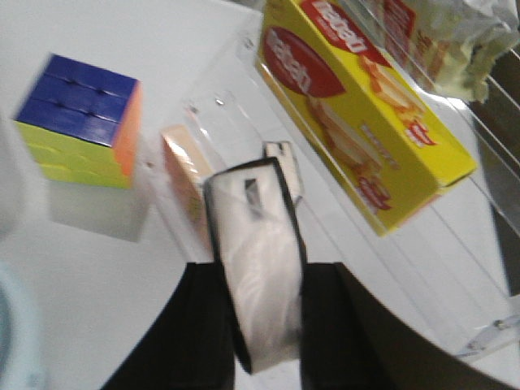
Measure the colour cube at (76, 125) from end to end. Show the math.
Real size ≈ 12.5 cm
Edge pixels: (69, 181), (85, 63)
Size in pixels = √((85 − 69)² + (181 − 63)²) = 119 px
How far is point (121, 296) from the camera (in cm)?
39.8
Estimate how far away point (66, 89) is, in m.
0.390
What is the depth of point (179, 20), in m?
0.597
